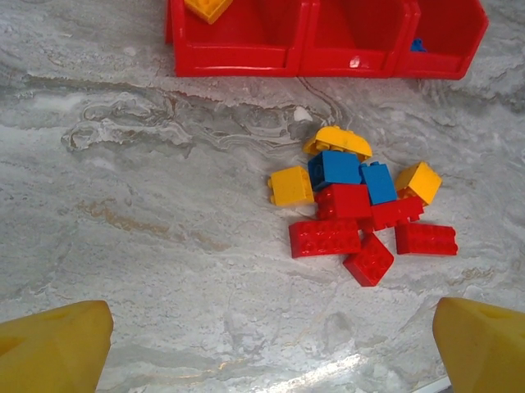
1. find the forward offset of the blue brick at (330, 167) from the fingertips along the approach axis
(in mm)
~217mm
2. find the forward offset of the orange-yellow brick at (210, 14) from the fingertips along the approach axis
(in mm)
~290mm
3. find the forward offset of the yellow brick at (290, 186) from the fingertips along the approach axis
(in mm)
~200mm
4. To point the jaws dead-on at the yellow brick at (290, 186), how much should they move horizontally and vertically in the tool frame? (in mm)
Right: 18mm, down: 46mm
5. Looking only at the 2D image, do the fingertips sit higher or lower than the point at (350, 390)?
Higher
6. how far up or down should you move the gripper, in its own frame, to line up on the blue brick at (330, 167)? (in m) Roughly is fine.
Down: 0.03m
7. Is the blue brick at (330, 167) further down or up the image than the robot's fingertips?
Up
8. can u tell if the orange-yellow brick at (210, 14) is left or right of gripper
Left
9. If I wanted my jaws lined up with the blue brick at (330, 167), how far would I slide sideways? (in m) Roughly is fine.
Right: 0.06m
